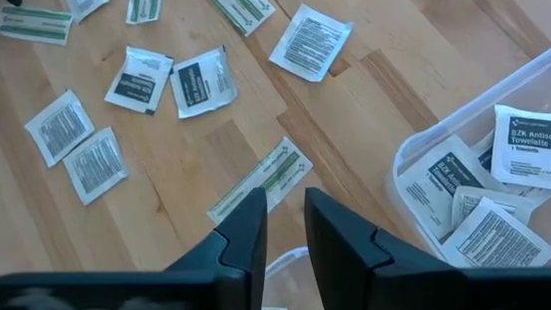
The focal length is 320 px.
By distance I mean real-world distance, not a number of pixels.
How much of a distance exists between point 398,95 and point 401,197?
78 millimetres

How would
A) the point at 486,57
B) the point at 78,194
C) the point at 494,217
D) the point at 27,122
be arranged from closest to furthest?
the point at 494,217
the point at 486,57
the point at 78,194
the point at 27,122

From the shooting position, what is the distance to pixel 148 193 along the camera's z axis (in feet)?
0.888

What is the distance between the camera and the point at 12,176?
0.293 m

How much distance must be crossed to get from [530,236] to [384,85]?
14.0 cm

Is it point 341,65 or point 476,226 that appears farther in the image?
point 341,65

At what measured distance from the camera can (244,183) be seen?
0.260 metres

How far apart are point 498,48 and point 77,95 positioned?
36.0 cm

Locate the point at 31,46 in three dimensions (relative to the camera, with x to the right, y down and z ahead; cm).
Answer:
(-24.9, -11.1, 31.3)

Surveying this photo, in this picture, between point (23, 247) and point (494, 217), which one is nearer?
point (494, 217)

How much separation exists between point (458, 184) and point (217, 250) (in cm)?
21.4

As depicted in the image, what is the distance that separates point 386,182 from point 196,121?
0.529 ft

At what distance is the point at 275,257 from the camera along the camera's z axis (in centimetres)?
24.8

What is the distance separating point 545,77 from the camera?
9.44 inches

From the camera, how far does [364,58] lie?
262 mm

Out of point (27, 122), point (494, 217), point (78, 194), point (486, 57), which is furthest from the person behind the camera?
point (27, 122)

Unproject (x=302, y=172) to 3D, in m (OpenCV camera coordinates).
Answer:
(0.021, 0.013, 0.254)

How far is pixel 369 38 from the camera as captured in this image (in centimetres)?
26.4

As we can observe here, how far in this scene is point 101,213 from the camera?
0.274 m

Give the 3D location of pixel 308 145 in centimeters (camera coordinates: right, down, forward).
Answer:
(2.6, -0.8, 25.8)

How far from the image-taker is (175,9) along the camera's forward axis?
0.295m

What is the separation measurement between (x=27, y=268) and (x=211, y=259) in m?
0.310

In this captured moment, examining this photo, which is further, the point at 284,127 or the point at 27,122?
the point at 27,122
